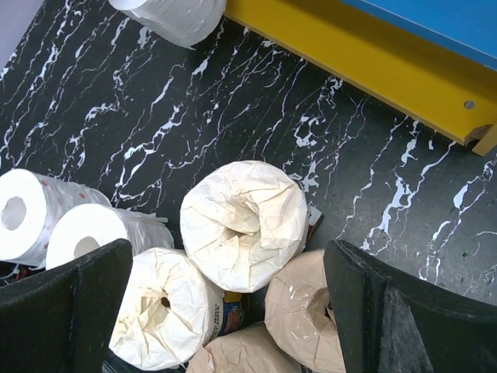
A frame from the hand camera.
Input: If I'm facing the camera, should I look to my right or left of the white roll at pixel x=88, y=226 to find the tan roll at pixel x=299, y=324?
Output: left
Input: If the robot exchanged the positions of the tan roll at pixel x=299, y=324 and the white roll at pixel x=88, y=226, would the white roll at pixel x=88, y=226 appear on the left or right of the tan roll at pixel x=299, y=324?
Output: right
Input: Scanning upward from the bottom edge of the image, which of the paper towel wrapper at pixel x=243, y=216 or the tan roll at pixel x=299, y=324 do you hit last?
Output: the paper towel wrapper
